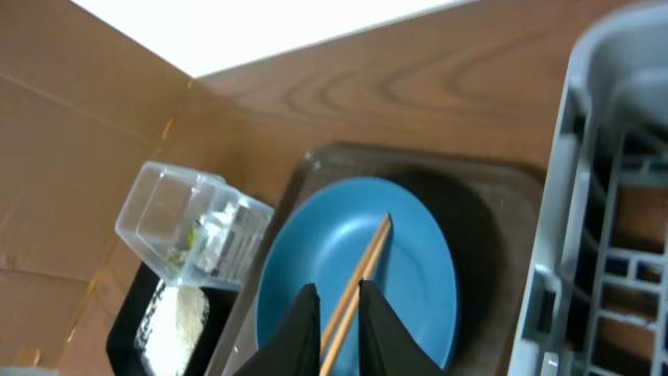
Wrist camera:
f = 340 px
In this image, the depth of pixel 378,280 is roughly 304 millimetres.
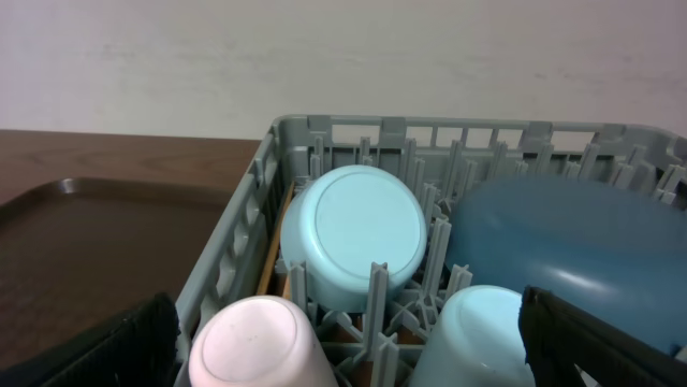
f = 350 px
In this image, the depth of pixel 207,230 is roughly 394 millimetres.
